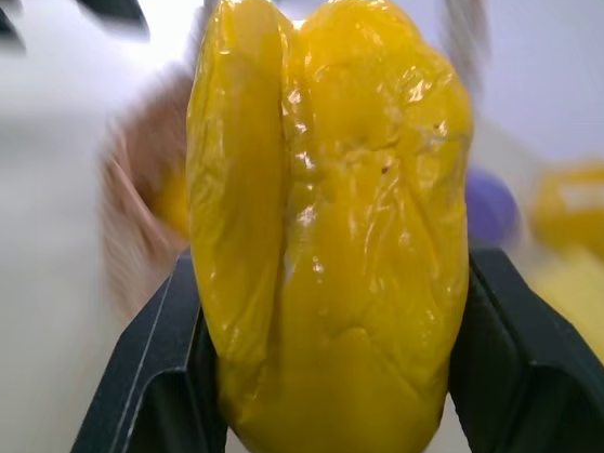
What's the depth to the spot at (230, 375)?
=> Approximately 6.1 centimetres.
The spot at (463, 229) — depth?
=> Close to 6.6 centimetres.
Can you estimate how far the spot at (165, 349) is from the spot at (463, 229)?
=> Just about 4.7 centimetres.
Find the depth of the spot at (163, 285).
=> Looks like 6.8 centimetres.
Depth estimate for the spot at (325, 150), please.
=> 6.2 centimetres or so.
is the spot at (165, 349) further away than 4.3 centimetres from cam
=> yes
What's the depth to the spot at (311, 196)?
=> Maybe 6.1 centimetres.
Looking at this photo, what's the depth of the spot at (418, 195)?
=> Depth: 6.2 centimetres.
